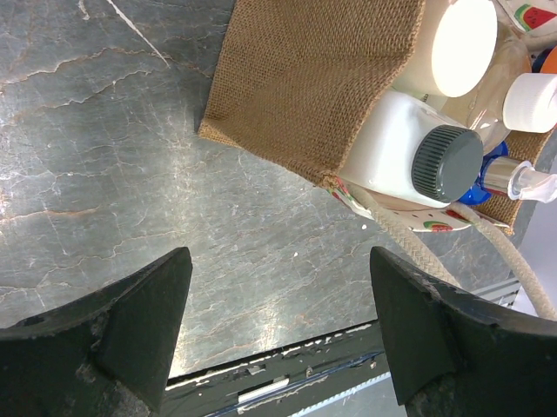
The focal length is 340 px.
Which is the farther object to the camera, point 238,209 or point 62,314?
point 238,209

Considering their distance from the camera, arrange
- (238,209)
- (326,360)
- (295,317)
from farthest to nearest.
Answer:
(326,360) > (295,317) > (238,209)

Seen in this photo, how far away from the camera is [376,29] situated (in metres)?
0.161

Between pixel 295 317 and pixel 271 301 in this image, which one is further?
pixel 295 317

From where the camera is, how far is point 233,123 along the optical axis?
24.0 centimetres

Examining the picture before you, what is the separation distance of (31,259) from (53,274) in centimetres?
1.8

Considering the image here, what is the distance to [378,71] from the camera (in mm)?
151

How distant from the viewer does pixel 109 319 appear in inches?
3.09

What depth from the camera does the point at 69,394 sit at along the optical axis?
6.5 centimetres

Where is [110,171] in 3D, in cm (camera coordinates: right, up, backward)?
(-12.6, 2.6, -24.5)

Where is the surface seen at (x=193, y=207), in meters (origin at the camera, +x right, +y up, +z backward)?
(-0.076, 0.001, -0.288)

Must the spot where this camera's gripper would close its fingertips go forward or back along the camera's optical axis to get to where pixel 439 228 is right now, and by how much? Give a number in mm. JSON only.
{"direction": "forward", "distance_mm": 71}

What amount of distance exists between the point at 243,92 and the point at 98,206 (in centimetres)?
13.5

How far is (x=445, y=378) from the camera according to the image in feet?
0.260

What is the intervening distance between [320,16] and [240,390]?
38.7 centimetres

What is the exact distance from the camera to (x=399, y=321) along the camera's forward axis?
11.0 cm

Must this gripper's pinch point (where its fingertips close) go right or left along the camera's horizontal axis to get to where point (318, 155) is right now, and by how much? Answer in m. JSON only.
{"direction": "right", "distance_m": 0.018}

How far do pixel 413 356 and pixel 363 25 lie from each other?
0.152 m

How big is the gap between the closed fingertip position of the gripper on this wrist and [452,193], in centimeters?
8.5

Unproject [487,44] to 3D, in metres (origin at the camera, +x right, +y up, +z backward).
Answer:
(0.102, 0.082, -0.168)

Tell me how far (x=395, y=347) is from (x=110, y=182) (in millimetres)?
222

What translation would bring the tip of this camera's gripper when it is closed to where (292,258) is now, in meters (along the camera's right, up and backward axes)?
(0.012, -0.035, -0.218)

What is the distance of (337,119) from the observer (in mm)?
158

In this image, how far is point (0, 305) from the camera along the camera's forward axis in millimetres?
237

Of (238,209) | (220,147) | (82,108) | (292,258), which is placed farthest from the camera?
(292,258)

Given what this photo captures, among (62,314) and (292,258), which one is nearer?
(62,314)

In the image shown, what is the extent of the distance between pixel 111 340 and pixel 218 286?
25.5 cm
